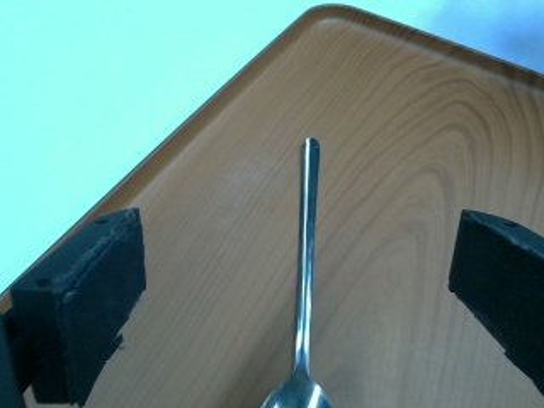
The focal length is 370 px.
Camera-to-point (67, 260) range? In millimetres, please.
around 68 millimetres
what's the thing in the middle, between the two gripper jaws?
a metal spoon
Distance from camera: which is greater, point (96, 215) or point (524, 107)?
point (524, 107)
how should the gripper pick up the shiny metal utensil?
pinch it across the thin handle
More than 100 millimetres between the camera and the tray at (432, 153)? Reply YES or NO.
YES
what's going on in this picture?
a shiny metal spoon lies on a brown wood-grain tray, with two dark gripper jaws on either side of it.
Is point (413, 102) more distant from the camera than 400 millimetres? Reply YES or NO.
NO
